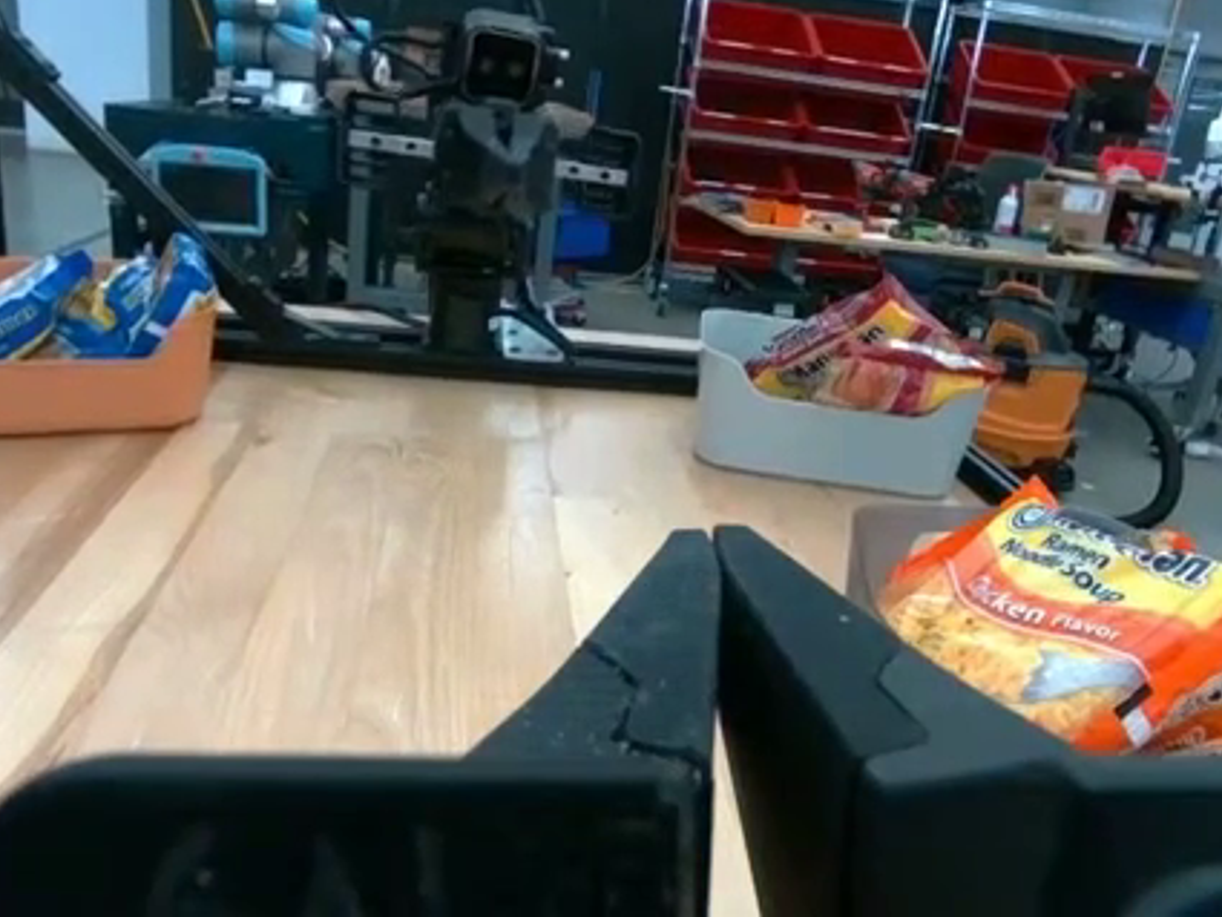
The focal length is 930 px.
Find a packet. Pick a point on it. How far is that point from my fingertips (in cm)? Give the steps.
Where the fingertips would meet: pixel (700, 565), depth ≈ 10.9 cm
Packet: pixel (1099, 628), depth ≈ 31.4 cm
Forward = object depth − fingertip depth = 31.4 − 10.9 = 20.5 cm
Right of the fingertips ≈ 15.6 cm
Down from the fingertips ≈ 5.7 cm
Distance = √(forward² + right² + down²) = √(20.5² + 15.6² + 5.7²) = 26.4 cm
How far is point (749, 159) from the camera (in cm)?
454.1
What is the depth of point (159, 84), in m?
4.920
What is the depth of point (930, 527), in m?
0.414
